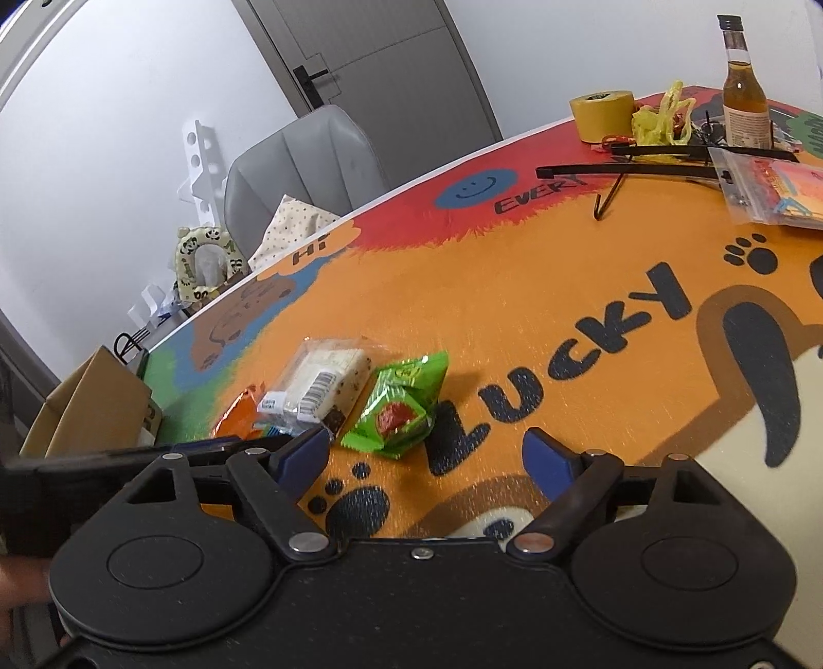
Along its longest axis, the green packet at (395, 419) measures 0.055 metres.
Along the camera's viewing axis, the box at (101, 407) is 0.248 metres out.
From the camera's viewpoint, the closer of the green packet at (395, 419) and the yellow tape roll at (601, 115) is the green packet.
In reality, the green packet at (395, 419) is 0.033 metres wide.
